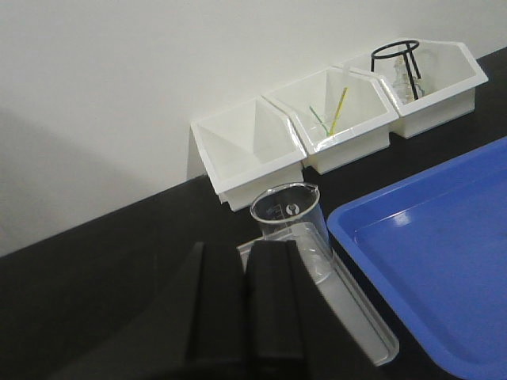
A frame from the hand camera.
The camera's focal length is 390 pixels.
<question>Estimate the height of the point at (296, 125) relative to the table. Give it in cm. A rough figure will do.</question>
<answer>10 centimetres</answer>
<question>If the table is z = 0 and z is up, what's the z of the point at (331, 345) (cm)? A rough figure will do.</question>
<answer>25 centimetres</answer>
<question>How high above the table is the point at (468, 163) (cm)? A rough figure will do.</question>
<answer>3 centimetres</answer>
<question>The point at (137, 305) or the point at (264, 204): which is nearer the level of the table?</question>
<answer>the point at (137, 305)</answer>
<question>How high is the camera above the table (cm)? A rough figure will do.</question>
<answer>31 centimetres</answer>
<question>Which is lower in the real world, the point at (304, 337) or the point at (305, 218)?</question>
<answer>the point at (305, 218)</answer>
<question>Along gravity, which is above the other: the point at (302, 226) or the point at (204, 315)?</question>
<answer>the point at (204, 315)</answer>
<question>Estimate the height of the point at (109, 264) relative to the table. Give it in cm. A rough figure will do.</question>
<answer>0 centimetres</answer>
